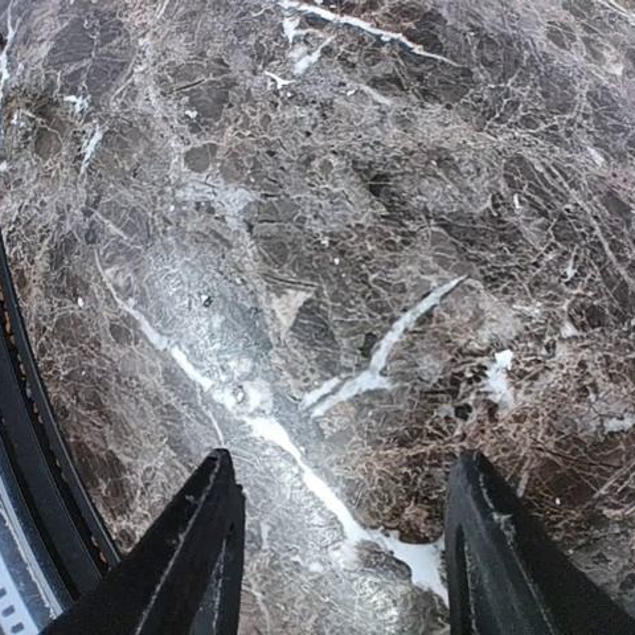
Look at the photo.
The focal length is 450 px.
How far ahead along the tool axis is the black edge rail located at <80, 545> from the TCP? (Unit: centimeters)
2.8 centimeters

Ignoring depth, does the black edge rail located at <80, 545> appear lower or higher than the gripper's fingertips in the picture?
lower

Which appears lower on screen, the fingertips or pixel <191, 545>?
pixel <191, 545>

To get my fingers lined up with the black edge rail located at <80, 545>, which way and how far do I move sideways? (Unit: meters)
left 0.123 meters

